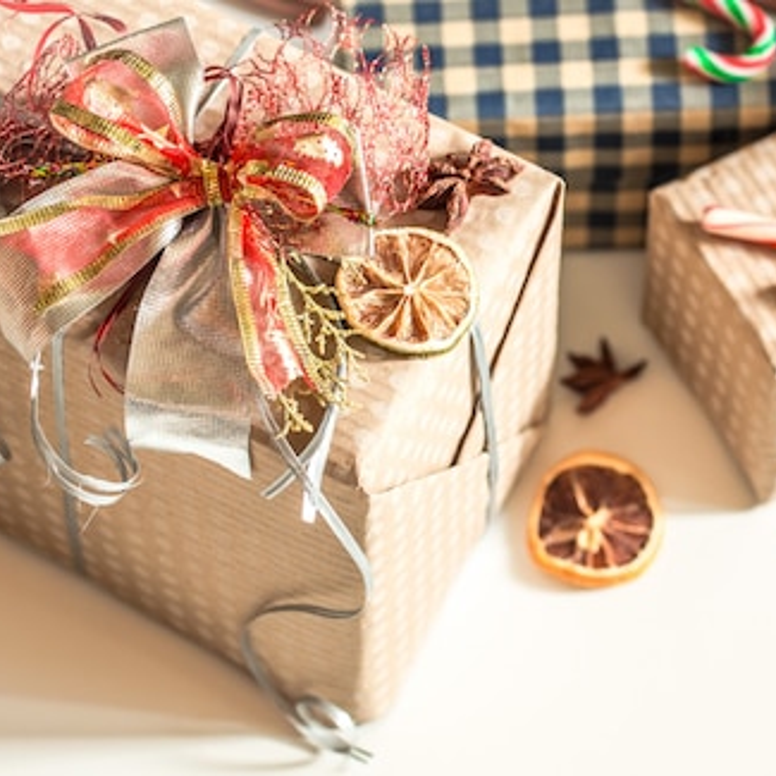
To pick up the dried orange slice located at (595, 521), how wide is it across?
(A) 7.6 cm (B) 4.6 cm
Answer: B
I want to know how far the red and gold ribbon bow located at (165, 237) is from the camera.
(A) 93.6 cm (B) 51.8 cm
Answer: A
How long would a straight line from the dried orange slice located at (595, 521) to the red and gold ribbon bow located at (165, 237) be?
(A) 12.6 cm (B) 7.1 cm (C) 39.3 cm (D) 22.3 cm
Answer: D
